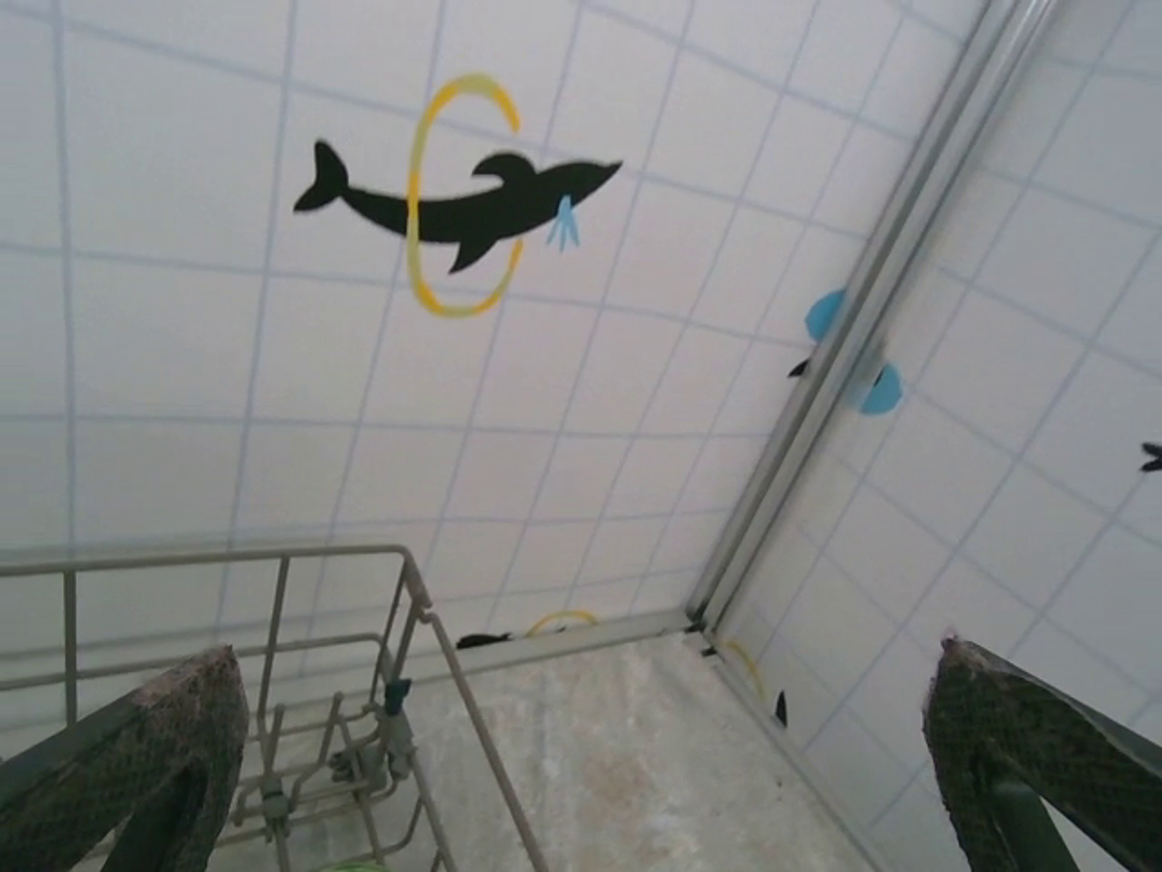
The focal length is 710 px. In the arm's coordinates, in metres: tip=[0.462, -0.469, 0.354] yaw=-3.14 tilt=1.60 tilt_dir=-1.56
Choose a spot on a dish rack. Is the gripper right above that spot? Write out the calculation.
Dish rack: at (360, 767)
Going straight down, the gripper lands: below the image
Error right in the image: about -0.036 m
Error up in the image: about 0.208 m
Image right, in the arm's axes = (cos(yaw), sin(yaw)) = (cos(-3.14), sin(-3.14)) = (-1.000, -0.002)
Image up, in the arm's axes = (-sin(yaw), cos(yaw)) = (0.002, -1.000)
Move = error right * image right + error up * image up = -0.036 * (-1.000, -0.002) + 0.208 * (0.002, -1.000) = (0.036, -0.208) m
Goal = tip + move = (0.462, -0.469) + (0.036, -0.208) = (0.498, -0.677) m
Distance to move = sqrt(0.036^2 + (-0.208)^2) = 0.211 m
Lined up (within 0.02 m)? 0.211 >= 0.02, so no
